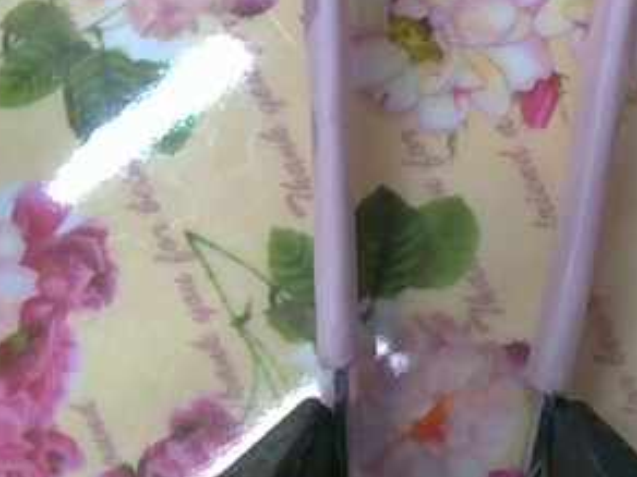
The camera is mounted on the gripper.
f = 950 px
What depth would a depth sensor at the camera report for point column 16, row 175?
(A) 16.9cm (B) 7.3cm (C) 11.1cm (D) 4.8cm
A
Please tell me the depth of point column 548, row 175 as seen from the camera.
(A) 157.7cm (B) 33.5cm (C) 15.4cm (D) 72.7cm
C
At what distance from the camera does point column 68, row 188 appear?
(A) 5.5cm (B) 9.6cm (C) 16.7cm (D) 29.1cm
C
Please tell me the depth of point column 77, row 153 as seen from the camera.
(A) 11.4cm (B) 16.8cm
B
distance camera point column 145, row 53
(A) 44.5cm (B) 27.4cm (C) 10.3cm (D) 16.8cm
D
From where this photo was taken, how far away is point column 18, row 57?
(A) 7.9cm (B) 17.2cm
B
